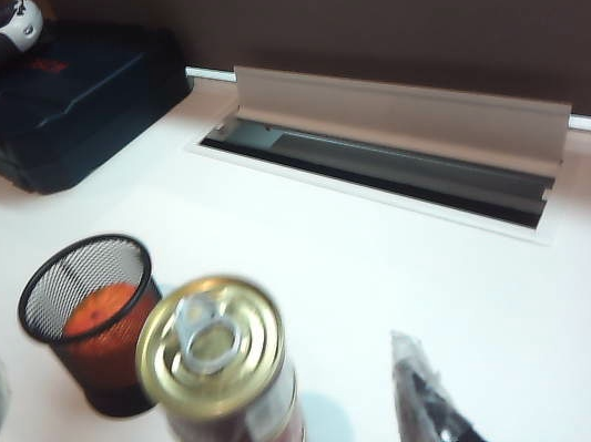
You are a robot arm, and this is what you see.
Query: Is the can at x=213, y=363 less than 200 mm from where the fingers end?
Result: yep
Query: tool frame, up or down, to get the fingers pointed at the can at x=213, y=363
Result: down
